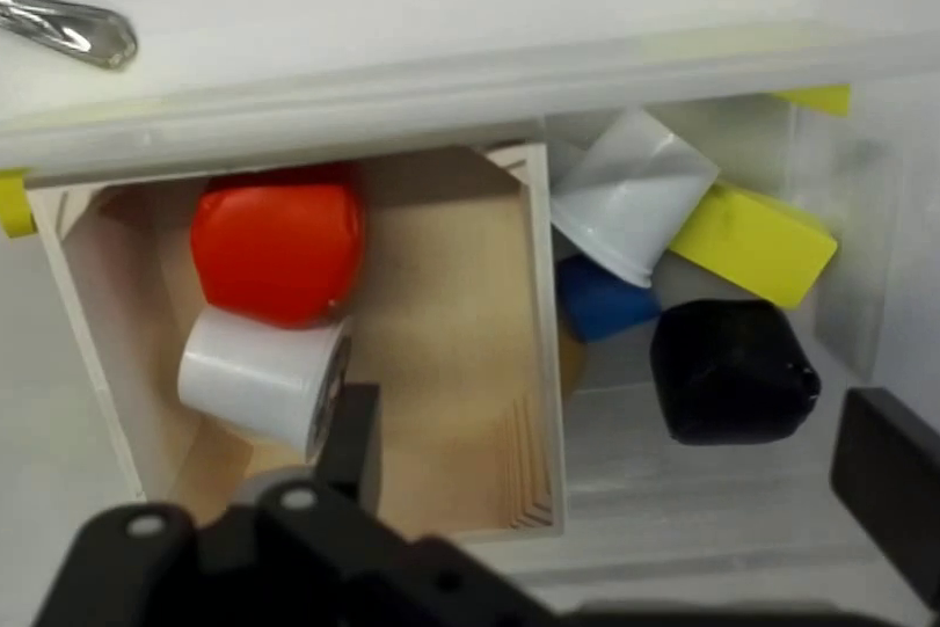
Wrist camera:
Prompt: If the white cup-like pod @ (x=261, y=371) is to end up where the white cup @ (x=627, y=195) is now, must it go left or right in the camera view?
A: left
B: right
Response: B

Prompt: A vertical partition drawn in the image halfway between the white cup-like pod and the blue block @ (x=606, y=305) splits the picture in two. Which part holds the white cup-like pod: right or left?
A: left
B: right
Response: A

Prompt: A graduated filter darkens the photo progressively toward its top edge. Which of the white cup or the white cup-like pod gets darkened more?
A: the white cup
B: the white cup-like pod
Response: A

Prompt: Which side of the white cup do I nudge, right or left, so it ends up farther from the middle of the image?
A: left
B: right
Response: A

